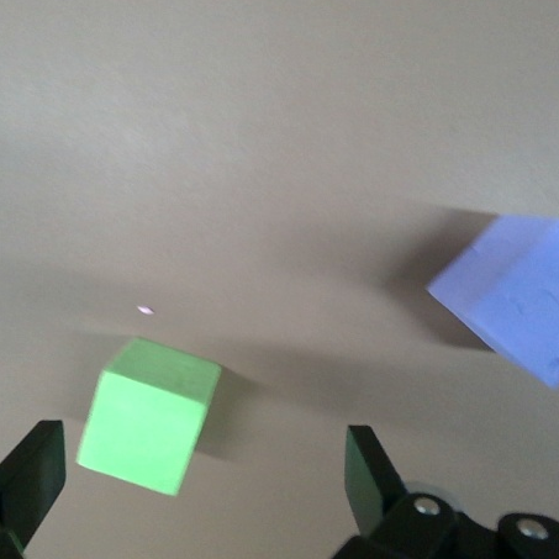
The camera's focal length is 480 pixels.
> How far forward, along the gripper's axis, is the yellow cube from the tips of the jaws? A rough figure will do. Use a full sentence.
The camera can't see the yellow cube from here.
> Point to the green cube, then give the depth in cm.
148,415, 25 cm
